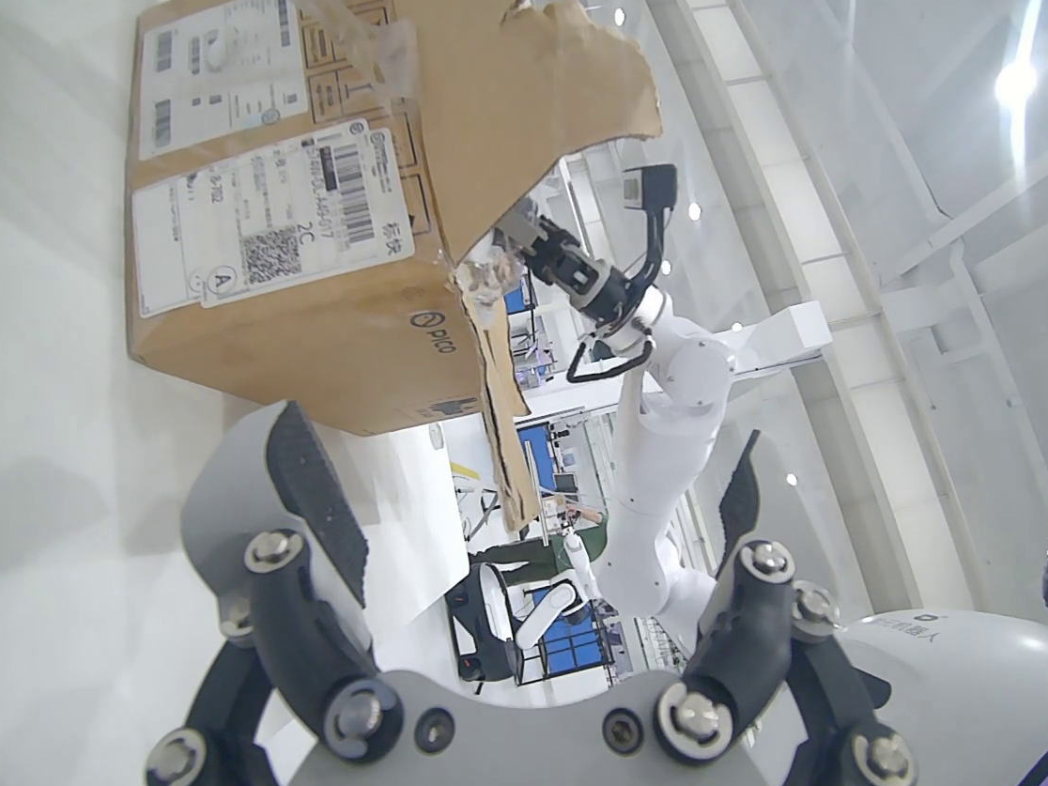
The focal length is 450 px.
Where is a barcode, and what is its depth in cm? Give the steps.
Position in the image: (271, 254)
Endpoints: (244, 261), (298, 249)
Size in the image = sqrt((298 - 244)^2 + (261 - 249)^2) = 55 px
Physical size: about 2.8 cm
Distance = focal length * physical size / size in the image = 450 * 2.8 / 55 = 22.9 cm
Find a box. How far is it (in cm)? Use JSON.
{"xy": [305, 217], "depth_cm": 21.4}
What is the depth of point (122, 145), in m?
0.225
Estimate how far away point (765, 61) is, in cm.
499.3
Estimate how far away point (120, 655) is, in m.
0.168
